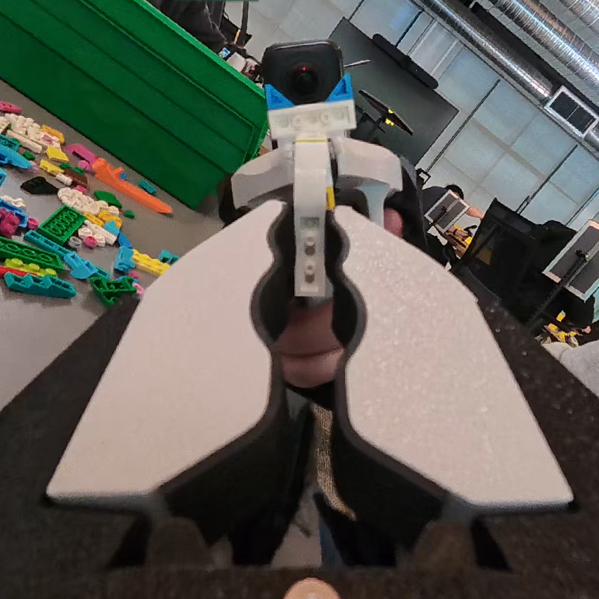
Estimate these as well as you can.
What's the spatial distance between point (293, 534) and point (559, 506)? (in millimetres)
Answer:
About 185 millimetres
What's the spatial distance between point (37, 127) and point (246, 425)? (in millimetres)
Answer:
About 422 millimetres
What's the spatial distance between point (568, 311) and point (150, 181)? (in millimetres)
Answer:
About 2382 millimetres
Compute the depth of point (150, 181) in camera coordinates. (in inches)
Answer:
About 19.6 inches
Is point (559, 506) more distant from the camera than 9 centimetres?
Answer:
No
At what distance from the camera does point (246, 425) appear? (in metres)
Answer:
About 0.074 metres
